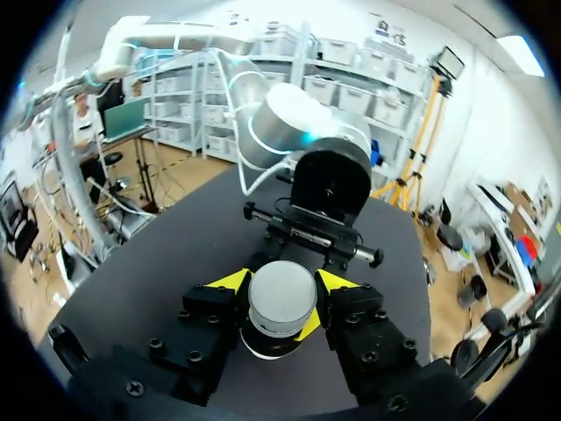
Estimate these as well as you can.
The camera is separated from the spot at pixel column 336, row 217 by seventeen centimetres.
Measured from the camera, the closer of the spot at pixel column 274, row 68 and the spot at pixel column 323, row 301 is the spot at pixel column 323, row 301.
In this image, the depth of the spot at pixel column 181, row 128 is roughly two hundred twenty-four centimetres.
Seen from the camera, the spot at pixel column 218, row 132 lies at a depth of two hundred nine centimetres.
